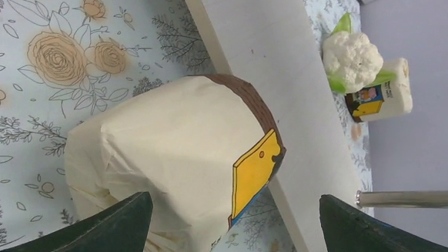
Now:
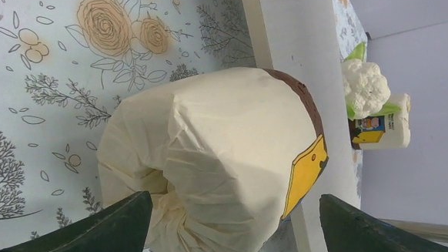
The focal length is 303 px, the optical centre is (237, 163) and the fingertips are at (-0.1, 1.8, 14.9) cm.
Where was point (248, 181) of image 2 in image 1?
[180, 192]
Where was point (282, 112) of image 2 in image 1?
[219, 118]
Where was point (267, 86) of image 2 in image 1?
[205, 95]
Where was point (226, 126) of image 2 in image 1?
[155, 144]
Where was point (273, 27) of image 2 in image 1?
[224, 27]
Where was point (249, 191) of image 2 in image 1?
[183, 201]
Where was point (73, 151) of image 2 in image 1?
[45, 179]
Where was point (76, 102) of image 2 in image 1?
[40, 135]
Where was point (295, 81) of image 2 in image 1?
[239, 82]
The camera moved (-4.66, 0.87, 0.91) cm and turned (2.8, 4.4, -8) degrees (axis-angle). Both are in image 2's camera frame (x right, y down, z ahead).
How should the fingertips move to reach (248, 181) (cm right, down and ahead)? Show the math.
Same point in image 1: (180, 192)
Lens distortion: small
With the camera's turn undone = (180, 192) rotated by (-2.8, -4.4, 8) degrees = (151, 198)
Parallax in x = 151 − 248 = -97 px
Pixels from centre = 151 − 237 = -86 px
Depth = (focal length × move right − pixels from centre × move ahead) ÷ parallax = (303 × (-4.66) − (-86) × 0.91) ÷ (-97) = (-1411.98 − (-78.26)) ÷ (-97) = -1333.72 ÷ (-97) = 13.7 cm
Right of the camera = (x − centre x) × depth ÷ focal length = (248 − 237) × 13.7 ÷ 303 = 0.5 cm
Down from the camera = (y − centre y) × depth ÷ focal length = (181 − 163) × 13.7 ÷ 303 = 0.8 cm
Offset = (right, down, depth) − fingertips = (0.5, 0.8, 13.7) − (-0.1, 1.8, 14.9) = (0.6, -1.0, -1.2) cm
Would the fingertips close on that exact spot? maybe
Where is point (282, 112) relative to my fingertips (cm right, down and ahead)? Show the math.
Same point in image 1: (219, 118)
Lens distortion: small
With the camera's turn undone = (219, 118) rotated by (-2.8, -4.4, 8) degrees = (201, 129)
Parallax in x = 201 − 282 = -81 px
Pixels from centre = 201 − 237 = -36 px
Depth = (focal length × move right − pixels from centre × move ahead) ÷ parallax = (303 × (-4.66) − (-36) × 0.91) ÷ (-81) = (-1411.98 − (-32.76)) ÷ (-81) = -1379.22 ÷ (-81) = 17.0 cm
Right of the camera = (x − centre x) × depth ÷ focal length = (282 − 237) × 17.0 ÷ 303 = 2.5 cm
Down from the camera = (y − centre y) × depth ÷ focal length = (112 − 163) × 17.0 ÷ 303 = -2.9 cm
Offset = (right, down, depth) − fingertips = (2.5, -2.9, 17.0) − (-0.1, 1.8, 14.9) = (2.6, -4.7, 2.1) cm
Would the fingertips close on that exact spot? no
